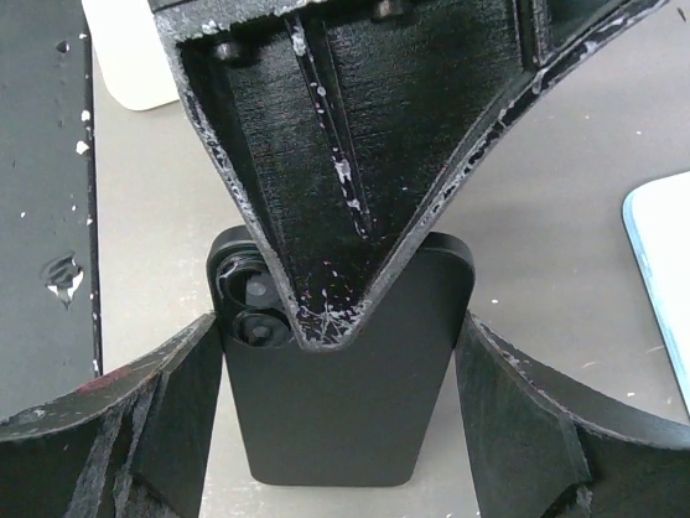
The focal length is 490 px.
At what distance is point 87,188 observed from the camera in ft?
0.802

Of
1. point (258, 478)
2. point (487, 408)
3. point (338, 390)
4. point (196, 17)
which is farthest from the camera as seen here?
point (258, 478)

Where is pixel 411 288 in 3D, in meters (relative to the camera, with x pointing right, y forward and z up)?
(0.018, 0.130, -0.008)

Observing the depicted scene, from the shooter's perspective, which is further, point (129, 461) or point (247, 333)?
point (247, 333)

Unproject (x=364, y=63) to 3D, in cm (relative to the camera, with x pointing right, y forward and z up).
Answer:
(0.4, 8.8, 3.6)

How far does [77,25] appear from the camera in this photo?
0.844ft

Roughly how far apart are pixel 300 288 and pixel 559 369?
0.169m

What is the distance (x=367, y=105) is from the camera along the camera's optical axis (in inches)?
3.64

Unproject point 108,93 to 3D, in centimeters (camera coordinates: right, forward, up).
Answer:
(-12.3, 25.4, 8.6)

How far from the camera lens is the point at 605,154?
0.806 ft

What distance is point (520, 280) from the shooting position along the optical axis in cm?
23.6

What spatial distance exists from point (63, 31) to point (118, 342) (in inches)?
6.53

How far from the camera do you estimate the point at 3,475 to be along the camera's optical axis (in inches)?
2.12

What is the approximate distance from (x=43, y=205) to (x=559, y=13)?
0.248 meters

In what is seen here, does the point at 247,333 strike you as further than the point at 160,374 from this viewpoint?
Yes

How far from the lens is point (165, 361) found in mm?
106

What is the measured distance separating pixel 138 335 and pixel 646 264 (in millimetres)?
251

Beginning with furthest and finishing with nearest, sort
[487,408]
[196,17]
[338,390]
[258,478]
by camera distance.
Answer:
[258,478] > [338,390] > [487,408] > [196,17]

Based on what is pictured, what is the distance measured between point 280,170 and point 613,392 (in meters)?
0.208

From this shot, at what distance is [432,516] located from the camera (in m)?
0.221

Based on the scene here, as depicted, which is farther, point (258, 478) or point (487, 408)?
point (258, 478)

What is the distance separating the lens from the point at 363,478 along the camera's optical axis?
0.207 metres

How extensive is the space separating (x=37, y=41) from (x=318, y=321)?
0.242 m
